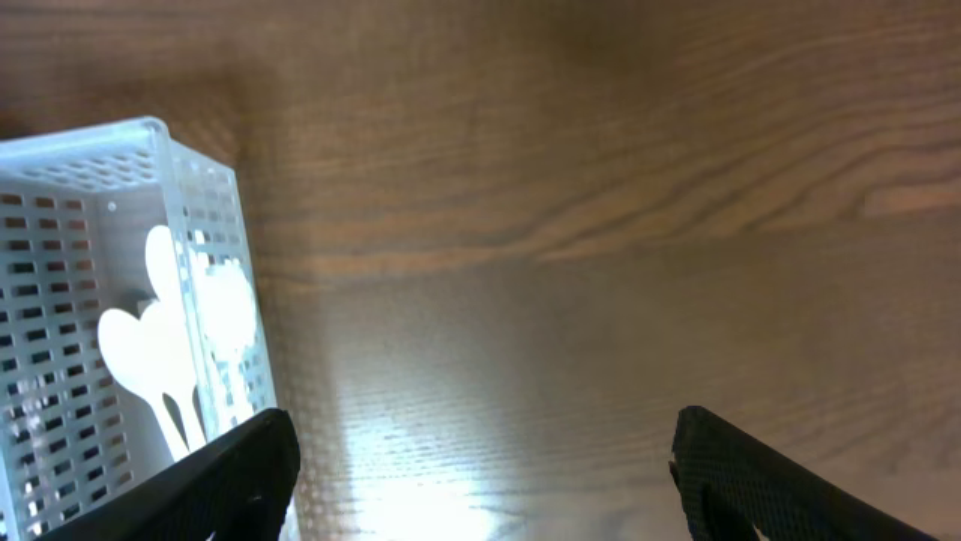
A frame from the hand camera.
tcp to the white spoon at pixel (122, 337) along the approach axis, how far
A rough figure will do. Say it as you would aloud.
Twenty centimetres.

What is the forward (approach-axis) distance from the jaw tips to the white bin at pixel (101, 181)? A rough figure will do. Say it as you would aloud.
Twenty-three centimetres.

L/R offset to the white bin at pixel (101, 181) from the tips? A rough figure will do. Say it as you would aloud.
Left by twenty-four centimetres.

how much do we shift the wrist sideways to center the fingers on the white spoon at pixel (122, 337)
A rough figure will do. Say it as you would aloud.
Left by twenty-four centimetres.

